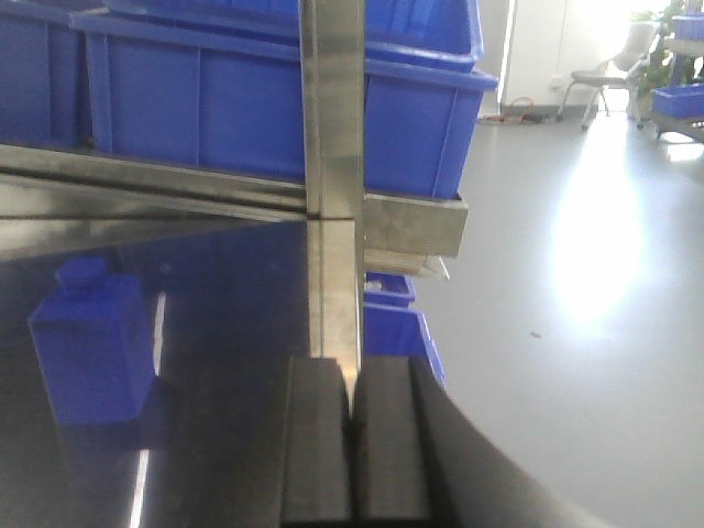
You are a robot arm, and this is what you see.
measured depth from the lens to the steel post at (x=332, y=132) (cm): 55.3
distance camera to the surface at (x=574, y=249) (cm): 230.3
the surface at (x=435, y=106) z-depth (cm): 61.0
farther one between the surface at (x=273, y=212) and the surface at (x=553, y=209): surface at (x=553, y=209)
